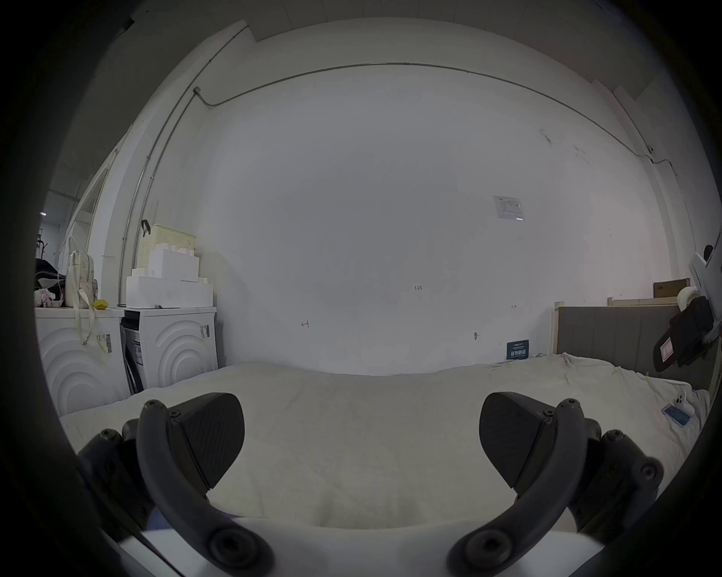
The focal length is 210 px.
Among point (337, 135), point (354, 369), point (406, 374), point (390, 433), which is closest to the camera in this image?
point (390, 433)

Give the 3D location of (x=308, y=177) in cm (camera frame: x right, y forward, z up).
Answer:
(-34.1, 123.2, 72.1)

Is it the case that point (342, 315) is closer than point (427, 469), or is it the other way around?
point (427, 469)

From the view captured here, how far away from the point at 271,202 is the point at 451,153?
123.4cm

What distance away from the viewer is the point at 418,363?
109.9 centimetres

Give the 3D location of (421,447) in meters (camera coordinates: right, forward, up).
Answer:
(0.151, 0.428, -0.398)

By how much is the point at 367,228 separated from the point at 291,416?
39.01 inches

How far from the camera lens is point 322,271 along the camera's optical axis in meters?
1.188

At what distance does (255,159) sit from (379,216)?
1.074m

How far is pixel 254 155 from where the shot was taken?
1299 millimetres

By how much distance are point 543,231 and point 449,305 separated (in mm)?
885

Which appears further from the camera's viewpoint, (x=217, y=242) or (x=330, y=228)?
(x=217, y=242)

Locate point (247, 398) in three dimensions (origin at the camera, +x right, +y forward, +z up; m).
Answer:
(-0.433, 0.668, -0.414)

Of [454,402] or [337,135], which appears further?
[337,135]

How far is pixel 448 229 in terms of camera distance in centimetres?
113.1

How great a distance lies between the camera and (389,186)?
117.6 centimetres

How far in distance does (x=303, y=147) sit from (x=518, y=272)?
164.8 centimetres

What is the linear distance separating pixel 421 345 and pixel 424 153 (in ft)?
3.930

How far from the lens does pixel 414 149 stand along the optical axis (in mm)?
1176

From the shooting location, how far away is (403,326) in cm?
112.3

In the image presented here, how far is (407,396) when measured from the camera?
0.759m

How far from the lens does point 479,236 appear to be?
111.0 centimetres

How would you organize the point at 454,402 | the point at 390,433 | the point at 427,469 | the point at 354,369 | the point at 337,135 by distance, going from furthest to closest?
the point at 337,135, the point at 354,369, the point at 454,402, the point at 390,433, the point at 427,469
